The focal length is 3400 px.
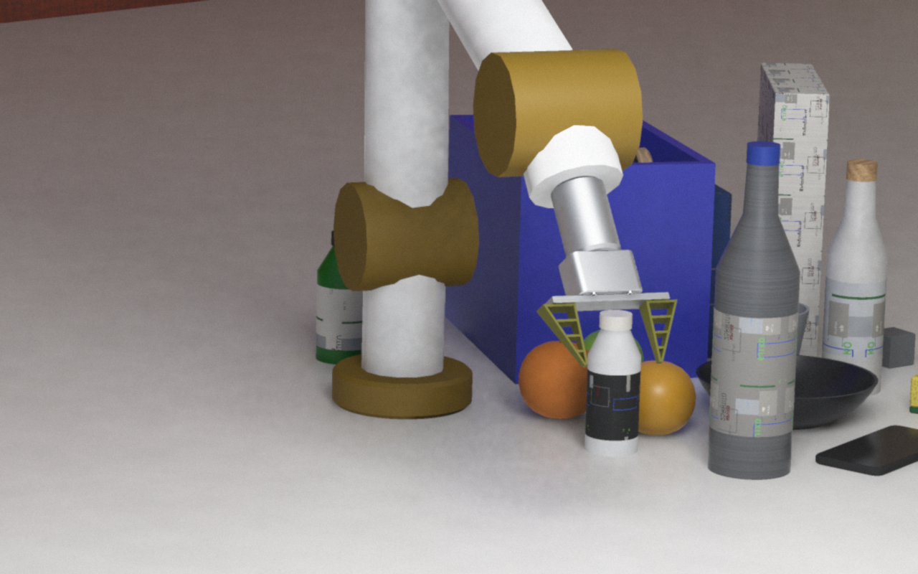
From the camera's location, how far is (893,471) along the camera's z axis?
310.8 cm

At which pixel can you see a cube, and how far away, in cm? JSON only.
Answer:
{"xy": [898, 348], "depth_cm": 349.0}

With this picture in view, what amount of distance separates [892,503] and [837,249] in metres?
0.418

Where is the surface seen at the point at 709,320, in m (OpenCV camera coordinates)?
(0.258, 0.034, 3.504)

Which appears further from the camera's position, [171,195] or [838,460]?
[171,195]

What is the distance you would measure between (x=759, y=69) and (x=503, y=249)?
2049mm

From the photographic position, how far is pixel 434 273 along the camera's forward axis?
3.245 meters

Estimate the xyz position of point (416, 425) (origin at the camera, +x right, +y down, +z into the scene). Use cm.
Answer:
(-4.0, 13.2, 322.2)

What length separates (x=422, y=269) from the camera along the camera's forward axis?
10.614ft

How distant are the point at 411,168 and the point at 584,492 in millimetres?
391

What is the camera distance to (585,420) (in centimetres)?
315.2

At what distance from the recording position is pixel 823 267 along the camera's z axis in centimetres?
396.4

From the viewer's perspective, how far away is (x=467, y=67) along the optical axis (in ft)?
17.532

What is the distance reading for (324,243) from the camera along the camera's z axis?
13.193 ft

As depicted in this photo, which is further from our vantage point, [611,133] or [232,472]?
[232,472]

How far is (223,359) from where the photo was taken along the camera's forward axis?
3.455m

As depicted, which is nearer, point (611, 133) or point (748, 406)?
point (611, 133)

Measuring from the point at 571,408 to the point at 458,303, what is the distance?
0.401 metres
